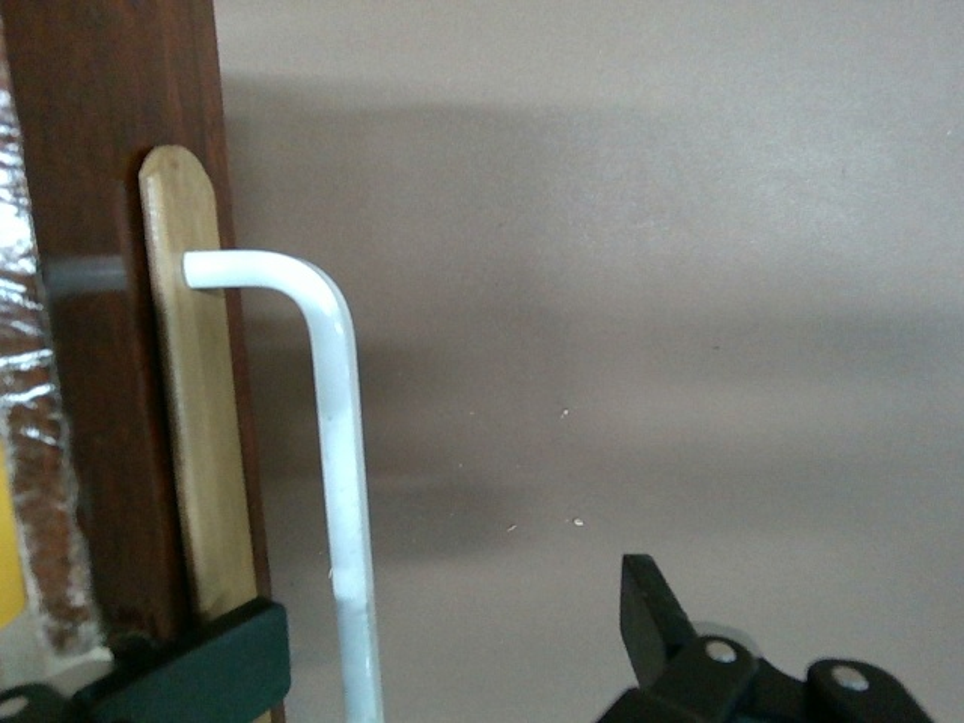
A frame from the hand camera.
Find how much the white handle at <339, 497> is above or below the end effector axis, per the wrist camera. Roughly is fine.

0.04 m up.

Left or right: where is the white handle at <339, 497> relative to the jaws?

Left.

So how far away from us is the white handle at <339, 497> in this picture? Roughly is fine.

0.13 m.

